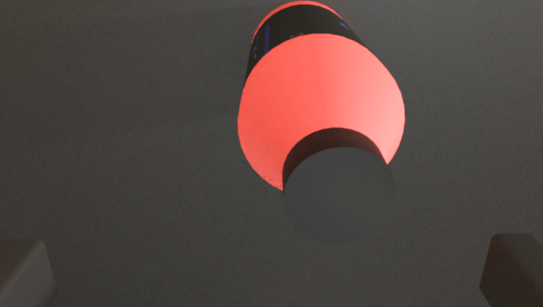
Say how far pixel (x=497, y=68) is from the bottle @ (x=317, y=105). Use a full sentence. The real-world distance between pixel (x=497, y=68) and the bottle @ (x=317, y=105) is approximately 0.187 metres.
How far does pixel (x=464, y=155) sit from pixel (x=446, y=52)? Use a full sentence. The distance separating pixel (x=446, y=52) and pixel (x=464, y=155) is roughly 0.072 metres.
the depth at the bottle @ (x=317, y=105)? Use a full sentence. The bottle @ (x=317, y=105) sits 0.132 metres from the camera.
Find the depth of pixel (x=229, y=150). Use a full sentence. The camera is separated from pixel (x=229, y=150) by 0.292 metres.
is pixel (x=355, y=271) nearer to camera compared to pixel (x=207, y=87)
Write 1 for yes and 0 for no. 0
